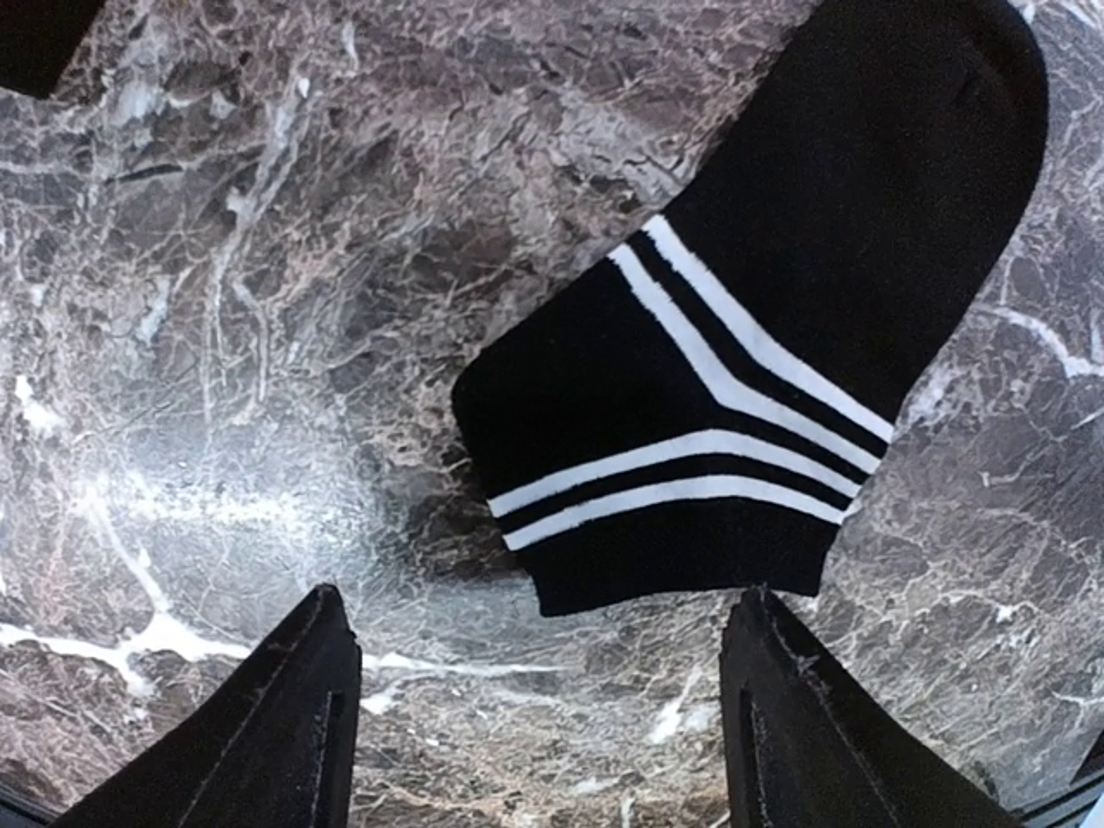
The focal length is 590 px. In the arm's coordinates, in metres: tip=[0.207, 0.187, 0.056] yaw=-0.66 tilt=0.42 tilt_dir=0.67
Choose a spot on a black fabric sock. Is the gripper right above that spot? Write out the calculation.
Black fabric sock: at (677, 430)
Going straight down, the gripper lands at: (520, 512)
Offset right in the image: about 0.033 m
Offset up in the image: about 0.018 m
Image right, in the arm's axes = (cos(yaw), sin(yaw)) = (cos(-0.66), sin(-0.66)) = (0.790, -0.613)
Image up, in the arm's axes = (-sin(yaw), cos(yaw)) = (0.613, 0.790)
Move = offset right * image right + offset up * image up = 0.033 * (0.790, -0.613) + 0.018 * (0.613, 0.790) = (0.037, -0.006) m
New position = tip + move = (0.207, 0.187) + (0.037, -0.006) = (0.244, 0.181) m
Distance to move = sqrt(0.037^2 + (-0.006)^2) = 0.037 m
Lined up (within 0.02 m)? 0.037 >= 0.02, so no
